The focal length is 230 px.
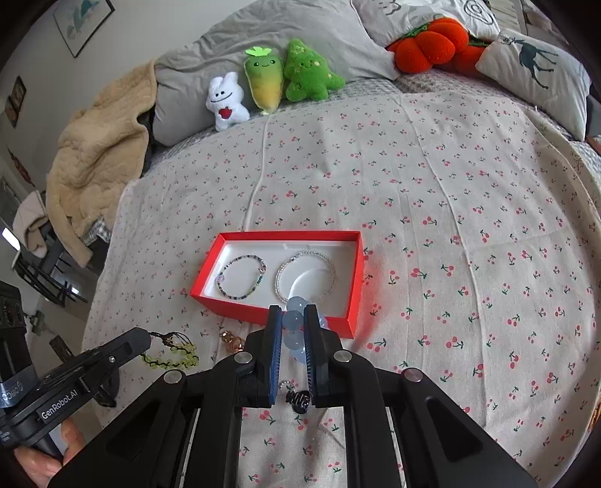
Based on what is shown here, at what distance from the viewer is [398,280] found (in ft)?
0.760

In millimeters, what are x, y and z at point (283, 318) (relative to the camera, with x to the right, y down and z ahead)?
(-6, 34, 120)

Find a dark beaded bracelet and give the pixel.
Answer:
(242, 275)

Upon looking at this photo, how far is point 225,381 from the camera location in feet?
0.209

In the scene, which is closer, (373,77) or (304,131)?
(304,131)

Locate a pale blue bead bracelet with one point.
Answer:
(293,330)

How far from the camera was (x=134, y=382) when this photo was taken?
258 mm

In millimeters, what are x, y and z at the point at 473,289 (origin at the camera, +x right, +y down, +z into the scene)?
(188, 37, 188)

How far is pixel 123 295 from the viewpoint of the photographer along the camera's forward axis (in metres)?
0.389

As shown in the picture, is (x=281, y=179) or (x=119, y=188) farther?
(x=119, y=188)

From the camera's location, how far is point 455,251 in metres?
0.220

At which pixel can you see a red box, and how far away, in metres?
[240, 308], 0.225 metres

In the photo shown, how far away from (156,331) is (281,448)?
25.1cm

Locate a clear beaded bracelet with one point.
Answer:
(305, 274)

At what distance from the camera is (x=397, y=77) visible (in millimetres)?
557

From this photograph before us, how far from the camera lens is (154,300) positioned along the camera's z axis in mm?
337

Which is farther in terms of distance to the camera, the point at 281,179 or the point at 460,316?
the point at 281,179

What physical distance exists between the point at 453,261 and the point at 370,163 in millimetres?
212

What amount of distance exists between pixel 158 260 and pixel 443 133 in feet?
1.924

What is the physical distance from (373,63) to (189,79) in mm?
630

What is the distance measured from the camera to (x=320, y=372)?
0.236ft

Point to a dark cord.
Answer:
(172,353)
